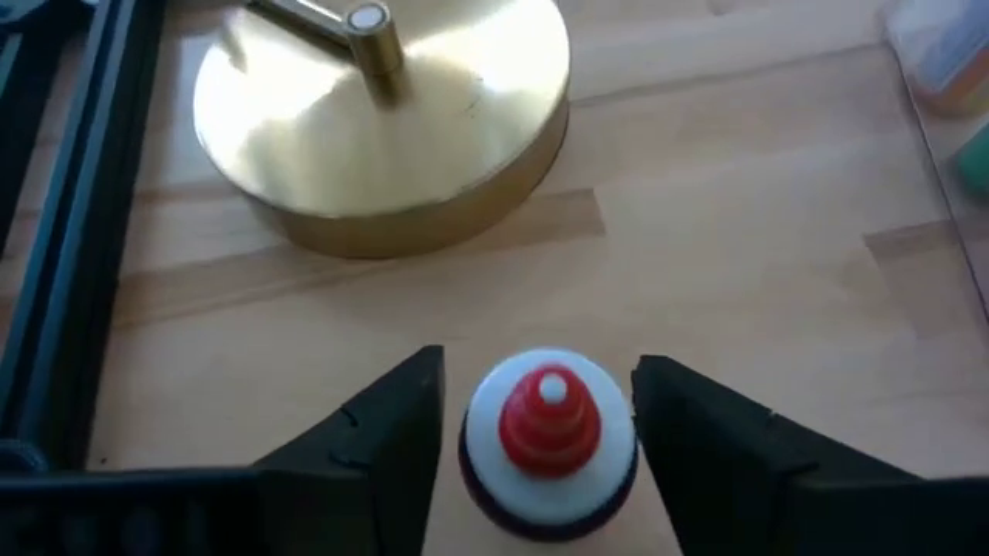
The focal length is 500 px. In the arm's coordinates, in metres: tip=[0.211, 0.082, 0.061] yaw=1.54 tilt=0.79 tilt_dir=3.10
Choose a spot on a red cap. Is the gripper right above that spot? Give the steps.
Red cap: at (550, 417)
Spot straight below the gripper: (525, 424)
Offset right in the image ≈ -0.003 m
Offset up in the image ≈ -0.015 m
Image right, in the arm's axes = (cos(yaw), sin(yaw)) = (cos(1.54), sin(1.54)) = (0.031, 1.000)
Image up, in the arm's axes = (-sin(yaw), cos(yaw)) = (-1.000, 0.031)
Move = offset right × image right + offset up × image up = -0.003 × (0.031, 1.000) + (-0.015) × (-1.000, 0.031) = (0.015, -0.003) m
New position = tip + move = (0.211, 0.082) + (0.015, -0.003) = (0.226, 0.079) m
Length of the move = √(0.015² + (-0.003)²) = 0.015 m
Lined up (within 0.02 m)? 0.015 < 0.02, so yes
